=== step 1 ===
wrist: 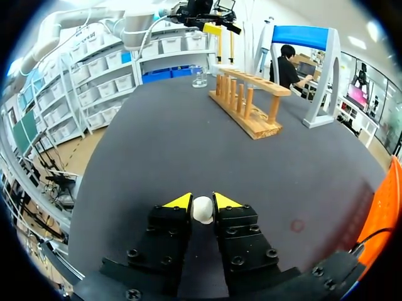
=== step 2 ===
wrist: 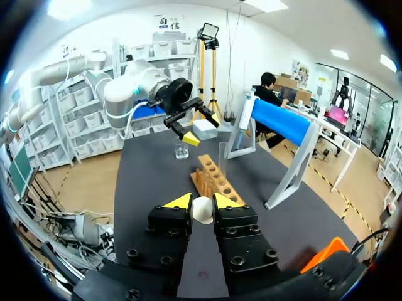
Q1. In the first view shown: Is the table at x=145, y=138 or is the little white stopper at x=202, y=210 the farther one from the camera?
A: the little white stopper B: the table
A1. B: the table

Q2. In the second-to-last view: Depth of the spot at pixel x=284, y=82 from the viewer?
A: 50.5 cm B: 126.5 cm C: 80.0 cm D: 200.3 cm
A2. B: 126.5 cm

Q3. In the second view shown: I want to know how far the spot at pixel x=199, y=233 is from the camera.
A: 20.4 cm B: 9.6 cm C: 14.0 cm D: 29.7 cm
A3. D: 29.7 cm

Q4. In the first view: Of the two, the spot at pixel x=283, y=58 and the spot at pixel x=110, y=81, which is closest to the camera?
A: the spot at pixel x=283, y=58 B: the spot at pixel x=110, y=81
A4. A: the spot at pixel x=283, y=58

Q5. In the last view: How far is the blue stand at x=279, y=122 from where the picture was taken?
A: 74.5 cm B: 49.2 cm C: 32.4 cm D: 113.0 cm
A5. C: 32.4 cm

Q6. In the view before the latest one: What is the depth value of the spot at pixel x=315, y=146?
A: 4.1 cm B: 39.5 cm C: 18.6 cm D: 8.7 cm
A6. C: 18.6 cm

